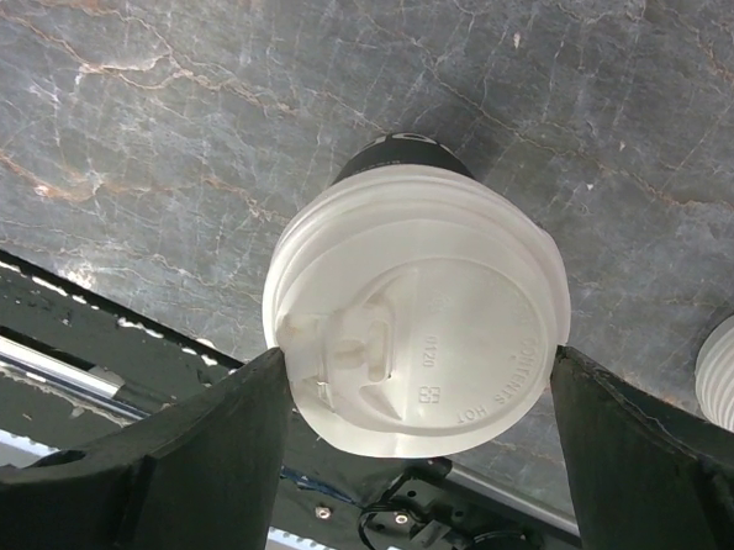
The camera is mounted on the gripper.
**Question:** What's the actual width across the smooth white plastic lid at (x=417, y=311)? Answer in a sentence.
**Answer:** Side to side, the width of the smooth white plastic lid at (x=417, y=311) is about 8.2 cm.

**Question:** What's the distance to the smooth white plastic lid at (x=417, y=311) from the camera position? Answer in a sentence.
**Answer:** In camera coordinates, the smooth white plastic lid at (x=417, y=311) has a depth of 13.6 cm.

